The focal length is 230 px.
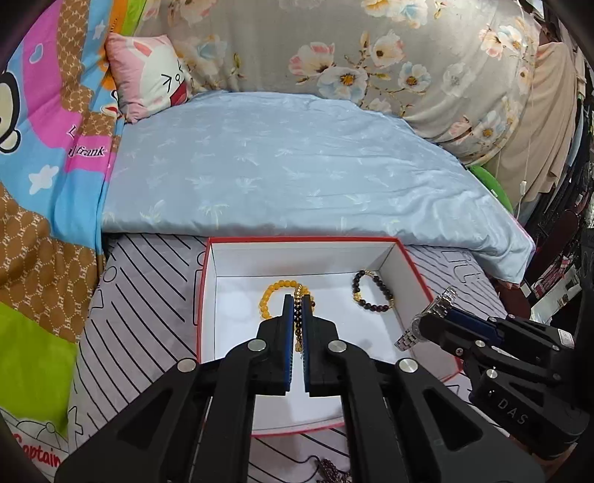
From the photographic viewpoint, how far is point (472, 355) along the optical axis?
87 millimetres

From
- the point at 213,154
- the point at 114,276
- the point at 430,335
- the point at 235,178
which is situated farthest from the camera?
the point at 213,154

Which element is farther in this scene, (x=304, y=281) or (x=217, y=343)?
(x=304, y=281)

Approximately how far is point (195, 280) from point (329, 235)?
186 mm

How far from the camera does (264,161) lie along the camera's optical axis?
1.360 feet

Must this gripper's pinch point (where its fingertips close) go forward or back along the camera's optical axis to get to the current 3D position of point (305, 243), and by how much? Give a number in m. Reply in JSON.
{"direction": "forward", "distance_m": 0.122}

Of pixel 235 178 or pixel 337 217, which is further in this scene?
pixel 235 178

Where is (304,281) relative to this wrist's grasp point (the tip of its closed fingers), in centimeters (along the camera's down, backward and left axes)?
(1.5, -15.2, -1.0)

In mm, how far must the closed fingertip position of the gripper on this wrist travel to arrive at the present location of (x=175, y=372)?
81

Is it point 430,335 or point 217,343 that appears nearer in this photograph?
point 430,335

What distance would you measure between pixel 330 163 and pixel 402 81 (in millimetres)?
775

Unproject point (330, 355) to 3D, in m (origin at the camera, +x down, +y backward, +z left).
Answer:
(0.040, -0.073, -0.012)

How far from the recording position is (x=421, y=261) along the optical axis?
34.5 cm

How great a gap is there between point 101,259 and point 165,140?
1.032 feet

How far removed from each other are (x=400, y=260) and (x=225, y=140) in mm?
427

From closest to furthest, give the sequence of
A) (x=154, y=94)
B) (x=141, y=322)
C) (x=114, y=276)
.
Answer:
(x=141, y=322) → (x=114, y=276) → (x=154, y=94)

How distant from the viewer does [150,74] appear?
0.471 metres

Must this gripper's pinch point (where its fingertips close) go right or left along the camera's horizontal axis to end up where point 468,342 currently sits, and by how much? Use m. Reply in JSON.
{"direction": "right", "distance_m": 0.103}

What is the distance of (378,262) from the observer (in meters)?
0.302

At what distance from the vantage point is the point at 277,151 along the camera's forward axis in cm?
45.7

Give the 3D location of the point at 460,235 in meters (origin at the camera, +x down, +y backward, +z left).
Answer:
(-0.012, -0.383, -0.337)

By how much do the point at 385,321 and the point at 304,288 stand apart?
0.111m

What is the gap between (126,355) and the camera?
166 mm

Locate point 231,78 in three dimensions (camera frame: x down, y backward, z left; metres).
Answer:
(-0.691, -0.757, 0.279)

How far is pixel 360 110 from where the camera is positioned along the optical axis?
88.5 cm

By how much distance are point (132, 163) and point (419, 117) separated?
1172 millimetres

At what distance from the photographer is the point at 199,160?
1.244ft
